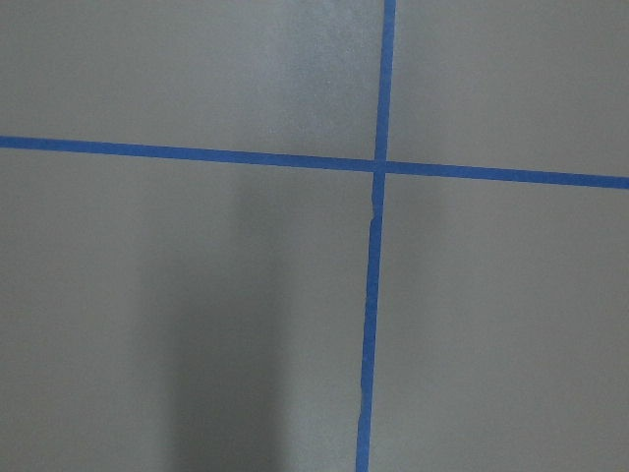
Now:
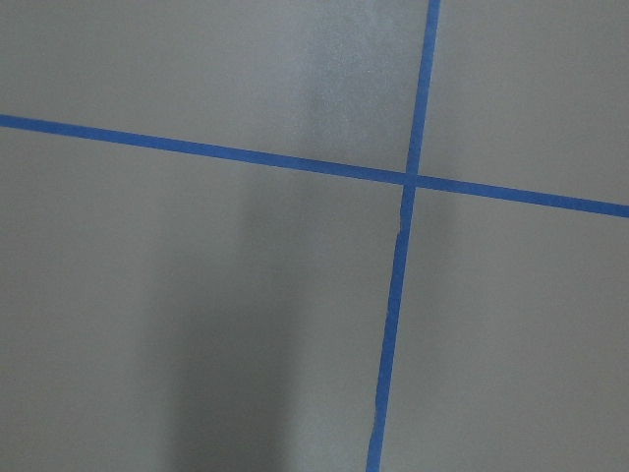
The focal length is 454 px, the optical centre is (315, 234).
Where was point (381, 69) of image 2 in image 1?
[344, 60]
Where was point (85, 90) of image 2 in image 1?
[54, 104]
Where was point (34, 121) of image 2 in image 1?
[8, 137]
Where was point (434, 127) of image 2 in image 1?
[399, 113]
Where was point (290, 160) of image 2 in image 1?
[261, 156]
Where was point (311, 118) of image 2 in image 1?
[278, 113]
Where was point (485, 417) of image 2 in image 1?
[468, 391]
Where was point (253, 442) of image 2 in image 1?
[245, 433]
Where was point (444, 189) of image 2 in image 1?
[413, 173]
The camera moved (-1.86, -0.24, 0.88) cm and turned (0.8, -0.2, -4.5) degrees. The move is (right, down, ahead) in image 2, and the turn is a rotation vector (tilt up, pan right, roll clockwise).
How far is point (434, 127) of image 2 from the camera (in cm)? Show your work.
In image 1: (399, 113)
Lens distortion: small
Without the rotation = (399, 113) rotated by (-0.8, 0.2, 4.5) degrees = (409, 127)
Disparity in x = 409 - 434 = -25 px
Pixels from centre = 409 - 315 = 94 px
Depth = (focal length * move right - pixels from centre * move ahead) / disparity = (454 * (-1.86) - 94 * 0.88) / (-25) = (-844.44 - 82.72) / (-25) = -927.16 / (-25) = 37.1 cm
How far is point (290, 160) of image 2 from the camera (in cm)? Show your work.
In image 1: (261, 156)
Lens distortion: small
Without the rotation = (261, 156) rotated by (-0.8, 0.2, 4.5) degrees = (269, 159)
Disparity in x = 269 - 290 = -21 px
Pixels from centre = 269 - 315 = -46 px
Depth = (focal length * move right - pixels from centre * move ahead) / disparity = (454 * (-1.86) - (-46) * 0.88) / (-21) = (-844.44 - (-40.48)) / (-21) = -803.96 / (-21) = 38.3 cm
